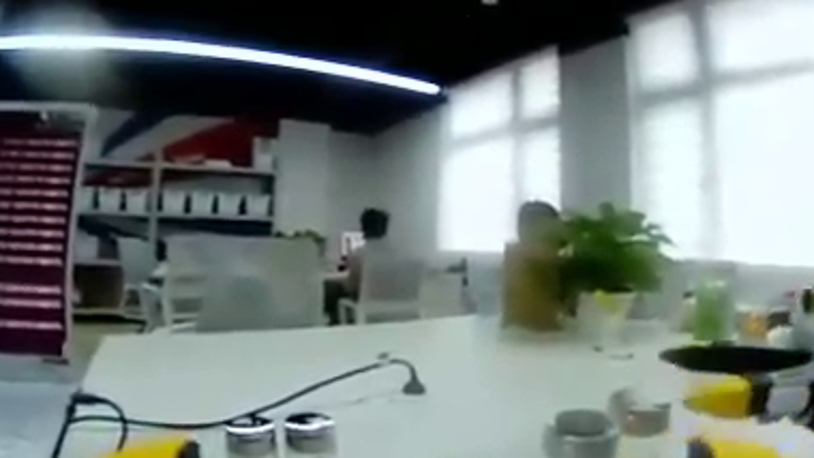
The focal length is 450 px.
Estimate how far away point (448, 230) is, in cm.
448.7
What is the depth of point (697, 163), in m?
2.407
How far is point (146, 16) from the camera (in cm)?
274.8
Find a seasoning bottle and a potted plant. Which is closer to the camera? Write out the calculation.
Seasoning bottle: pixel (579, 437), depth ≈ 26.9 cm
Potted plant: pixel (613, 260), depth ≈ 110.1 cm
Compare the depths: 26.9 < 110.1
Closer: seasoning bottle
